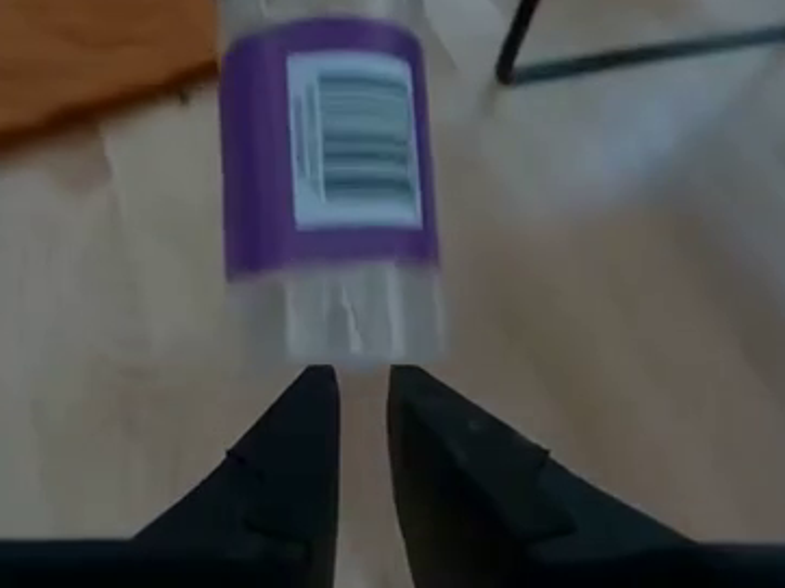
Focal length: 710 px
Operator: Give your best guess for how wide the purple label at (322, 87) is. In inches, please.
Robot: 1.7 inches
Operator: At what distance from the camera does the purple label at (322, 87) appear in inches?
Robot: 5.5 inches
